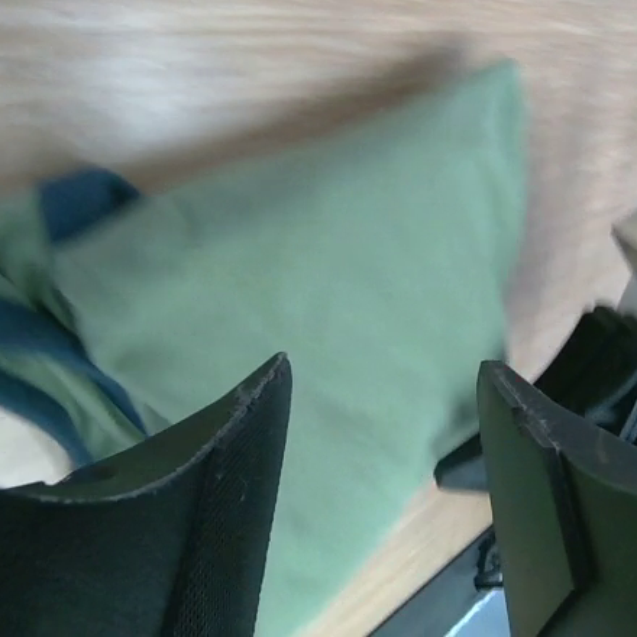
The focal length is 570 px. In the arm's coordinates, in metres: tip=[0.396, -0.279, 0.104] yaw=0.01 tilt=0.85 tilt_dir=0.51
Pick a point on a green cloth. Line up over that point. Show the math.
Green cloth: at (356, 252)
Where the gripper would land: (239, 273)
Error right in the image ≈ 0.049 m
Error up in the image ≈ -0.007 m (as if seen from straight overhead; perspective puts the point's pixel above the landing spot)
Image right, in the arm's axes = (cos(yaw), sin(yaw)) = (cos(0.01), sin(0.01)) = (1.000, 0.010)
Image up, in the arm's axes = (-sin(yaw), cos(yaw)) = (-0.010, 1.000)
Move = error right * image right + error up * image up = 0.049 * (1.000, 0.010) + (-0.007) * (-0.010, 1.000) = (0.049, -0.007) m
Target = tip + move = (0.396, -0.279) + (0.049, -0.007) = (0.445, -0.286) m
Length of the move = sqrt(0.049^2 + (-0.007)^2) = 0.049 m
Lined up before moving (within 0.02 m)? 0.049 >= 0.02, so no
